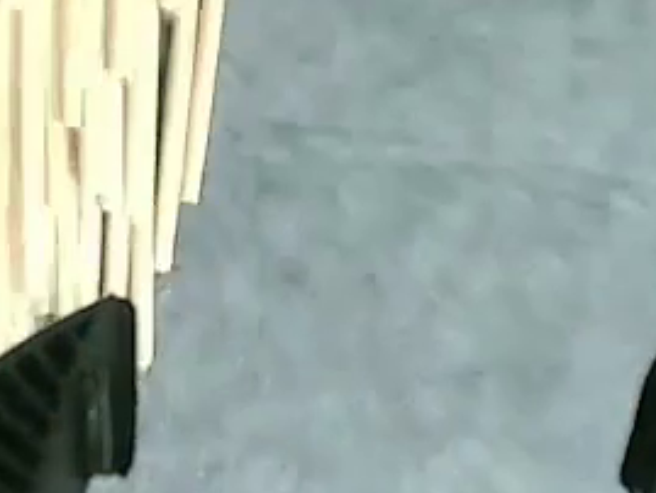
depth at the spot at (18, 67):
247 millimeters
depth of the spot at (442, 159):
289 millimeters
true distance the spot at (18, 67) to the spot at (481, 362):
142 millimeters
line length the spot at (245, 223) to the spot at (459, 108):
64 millimeters
lens-to-spot at (481, 362) distance:
298 millimeters
